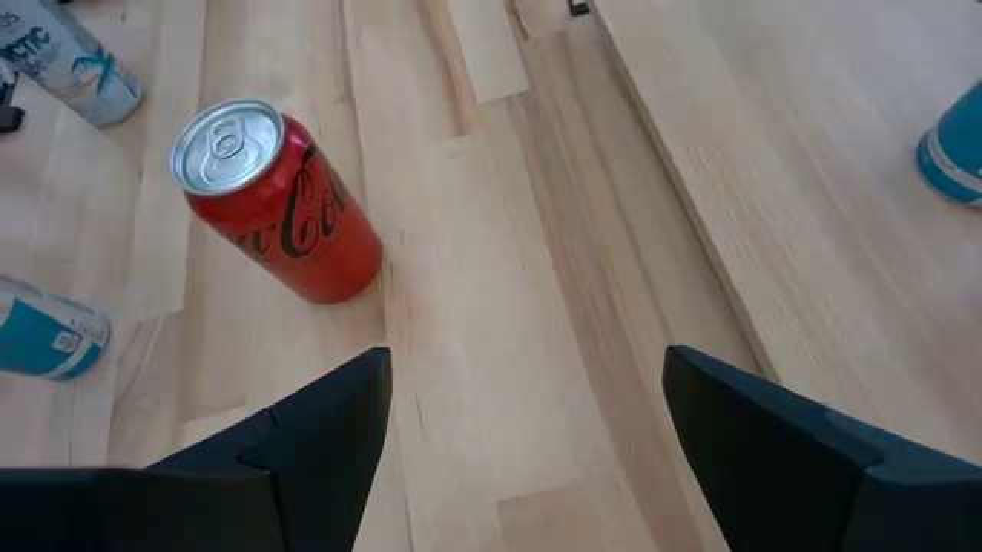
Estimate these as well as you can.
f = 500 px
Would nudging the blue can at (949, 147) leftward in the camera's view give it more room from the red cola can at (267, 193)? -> No
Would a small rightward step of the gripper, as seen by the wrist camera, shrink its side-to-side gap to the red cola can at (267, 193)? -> No
